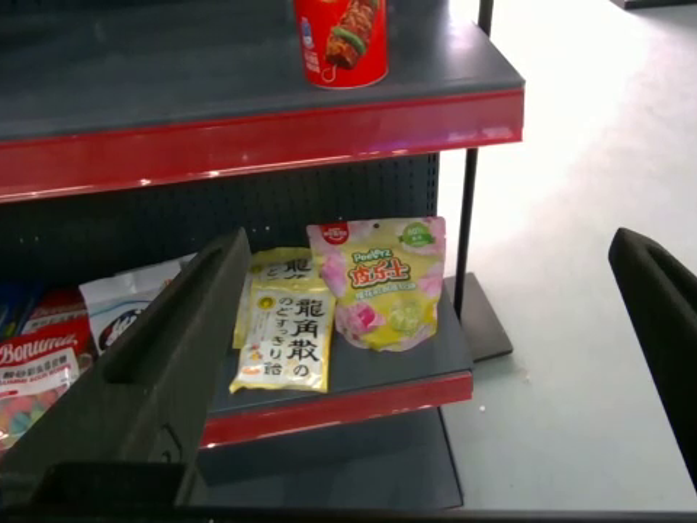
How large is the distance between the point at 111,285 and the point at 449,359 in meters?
0.514

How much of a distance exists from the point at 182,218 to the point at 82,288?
17.4 cm

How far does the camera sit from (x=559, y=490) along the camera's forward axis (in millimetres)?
1074

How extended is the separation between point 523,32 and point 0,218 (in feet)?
9.918

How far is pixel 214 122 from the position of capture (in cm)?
34.9

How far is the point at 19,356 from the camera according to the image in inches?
27.18

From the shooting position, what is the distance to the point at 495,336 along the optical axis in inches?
52.61

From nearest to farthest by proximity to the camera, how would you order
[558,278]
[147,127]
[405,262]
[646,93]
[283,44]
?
[147,127] < [283,44] < [405,262] < [558,278] < [646,93]

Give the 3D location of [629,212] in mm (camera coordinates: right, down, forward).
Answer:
(1072, -186, 1727)

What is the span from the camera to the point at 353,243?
610mm

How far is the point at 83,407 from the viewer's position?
0.246 ft

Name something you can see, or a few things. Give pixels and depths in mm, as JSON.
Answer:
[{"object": "pale-green plastic snack pouch", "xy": [381, 284], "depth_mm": 642}]

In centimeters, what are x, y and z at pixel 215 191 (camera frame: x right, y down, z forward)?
(-20.6, -11.0, 76.3)

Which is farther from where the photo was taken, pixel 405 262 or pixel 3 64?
pixel 405 262

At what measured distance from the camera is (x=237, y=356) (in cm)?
71.5

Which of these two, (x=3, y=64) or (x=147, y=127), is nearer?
(x=147, y=127)

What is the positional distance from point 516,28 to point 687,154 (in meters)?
1.501

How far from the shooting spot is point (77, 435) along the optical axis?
0.232 feet
